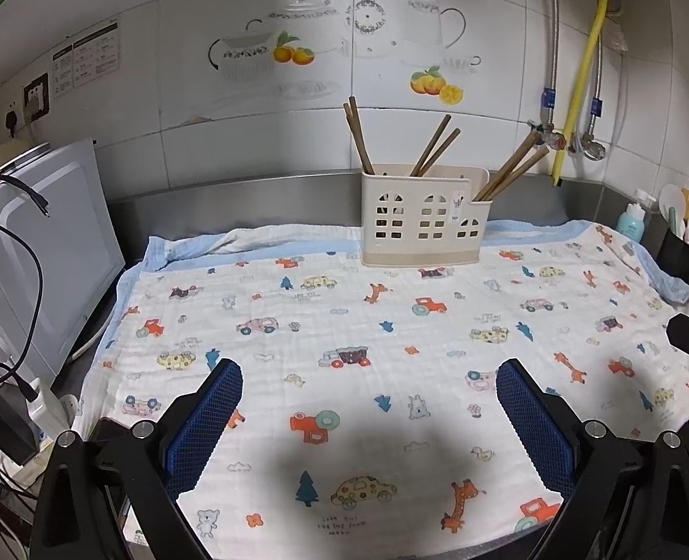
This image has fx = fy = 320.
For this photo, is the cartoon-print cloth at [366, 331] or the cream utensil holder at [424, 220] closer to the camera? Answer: Pretty sure it's the cartoon-print cloth.
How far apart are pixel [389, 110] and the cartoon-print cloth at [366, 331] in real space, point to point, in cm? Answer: My estimate is 36.5 centimetres.
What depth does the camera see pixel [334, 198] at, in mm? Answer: Approximately 524 millimetres.
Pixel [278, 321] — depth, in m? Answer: Depth: 0.380 metres.
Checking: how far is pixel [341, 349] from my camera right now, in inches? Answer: Estimated at 13.5 inches.
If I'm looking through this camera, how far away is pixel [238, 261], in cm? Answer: That's 49.5 centimetres.
